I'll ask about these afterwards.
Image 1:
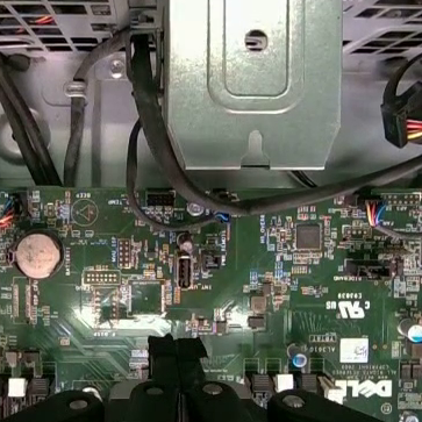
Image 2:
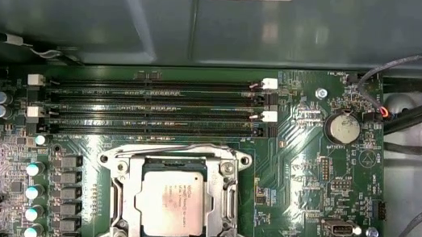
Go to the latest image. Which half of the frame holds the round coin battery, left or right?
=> right
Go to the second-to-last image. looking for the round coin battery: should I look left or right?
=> left
